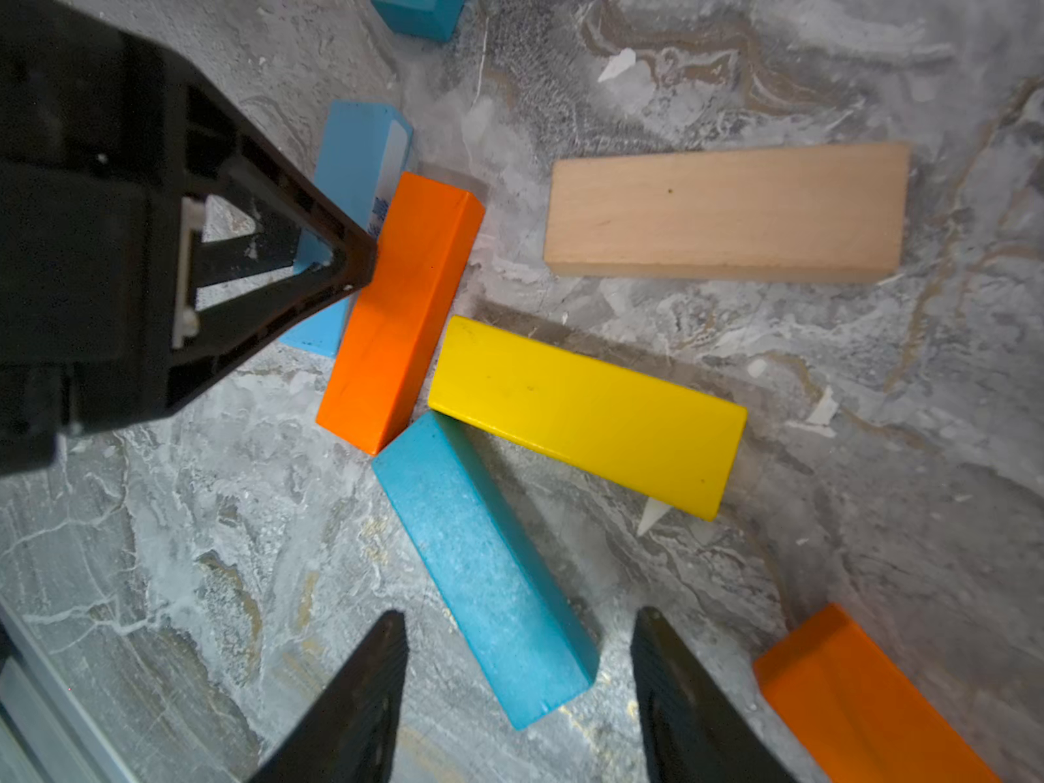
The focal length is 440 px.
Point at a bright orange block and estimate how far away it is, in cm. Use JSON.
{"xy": [433, 221], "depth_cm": 14.9}
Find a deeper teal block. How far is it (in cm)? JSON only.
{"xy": [533, 648], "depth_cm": 12.8}
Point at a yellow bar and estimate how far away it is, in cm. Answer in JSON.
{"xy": [633, 428], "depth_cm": 12.3}
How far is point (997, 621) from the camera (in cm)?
10.8
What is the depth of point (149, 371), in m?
0.082
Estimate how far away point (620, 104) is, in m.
0.145
